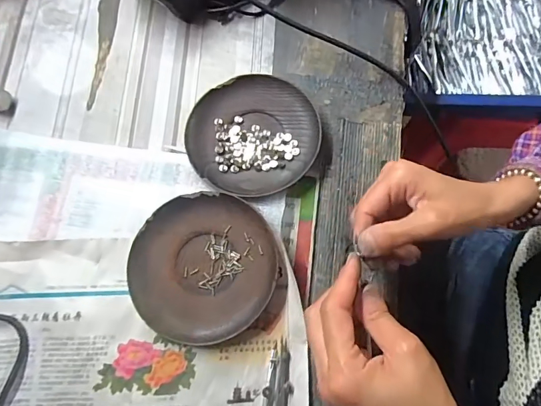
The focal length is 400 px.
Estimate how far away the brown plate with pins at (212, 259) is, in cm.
32.5
